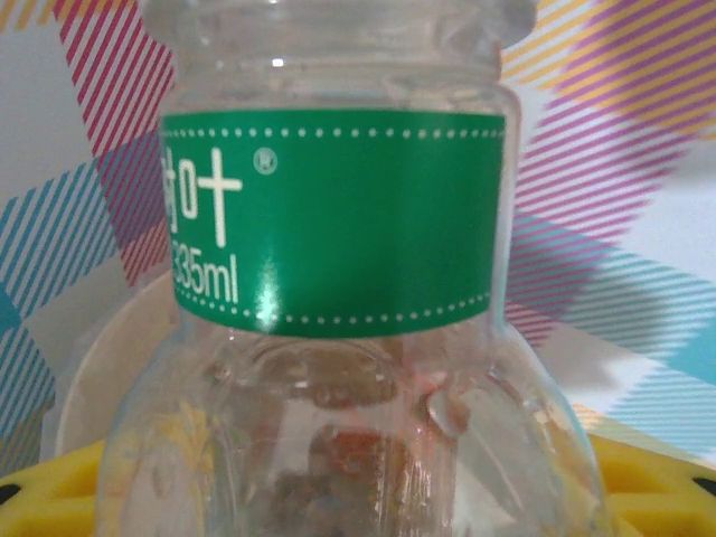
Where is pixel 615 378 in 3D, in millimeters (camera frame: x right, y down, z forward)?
(238, 98, 392)

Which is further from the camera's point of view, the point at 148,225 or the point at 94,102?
the point at 148,225

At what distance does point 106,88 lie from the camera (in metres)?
0.291

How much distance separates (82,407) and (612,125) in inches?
13.81

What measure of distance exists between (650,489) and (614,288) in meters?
0.326

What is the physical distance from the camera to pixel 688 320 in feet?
1.089

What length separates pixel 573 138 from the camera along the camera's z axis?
0.956 feet

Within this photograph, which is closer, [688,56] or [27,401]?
[688,56]

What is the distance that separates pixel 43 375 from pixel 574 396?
1.532 ft

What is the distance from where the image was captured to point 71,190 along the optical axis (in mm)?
297

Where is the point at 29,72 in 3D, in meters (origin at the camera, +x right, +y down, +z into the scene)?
(-0.178, -0.110, 0.241)

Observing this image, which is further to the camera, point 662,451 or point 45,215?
point 662,451

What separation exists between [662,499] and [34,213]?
1.103 feet

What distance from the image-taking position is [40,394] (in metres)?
0.343

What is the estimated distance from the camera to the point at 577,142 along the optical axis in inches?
11.51

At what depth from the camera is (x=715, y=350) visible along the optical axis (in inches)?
13.30

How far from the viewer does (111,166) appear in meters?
0.320
